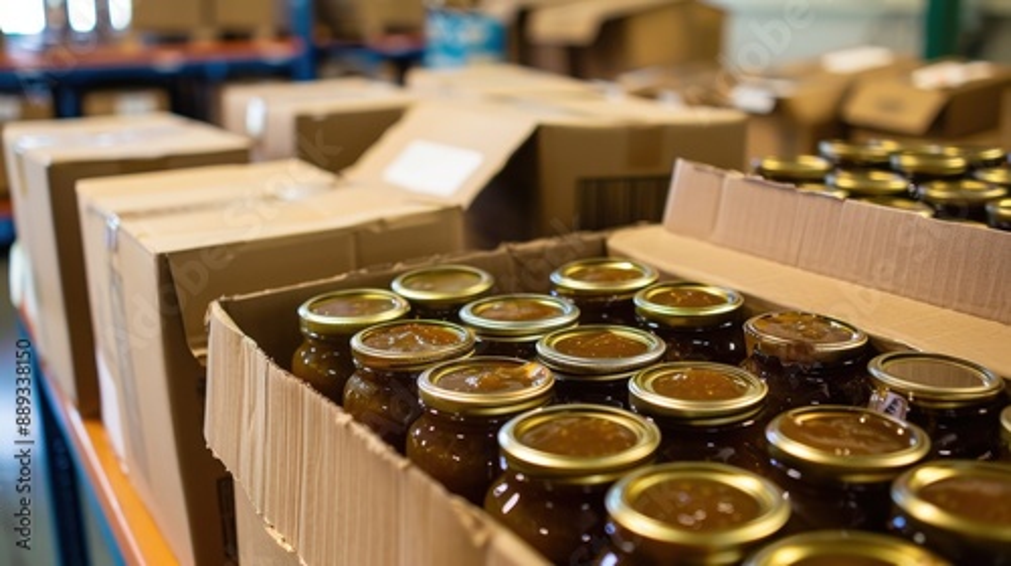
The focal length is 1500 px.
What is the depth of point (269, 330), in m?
0.809
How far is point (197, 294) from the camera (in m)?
0.826
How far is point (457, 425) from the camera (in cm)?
66.8
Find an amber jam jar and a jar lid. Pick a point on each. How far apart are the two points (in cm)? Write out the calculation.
Amber jam jar: pixel (840, 463), depth ≈ 60.5 cm
Jar lid: pixel (698, 508), depth ≈ 59.3 cm
Gap in the image plane ≈ 6.1 cm
Depth gap = 60.5 − 59.3 = 1.2 cm
Distance = √(gap in the image plane² + depth gap²) = √(6.1² + 1.2²) = 6.2 cm
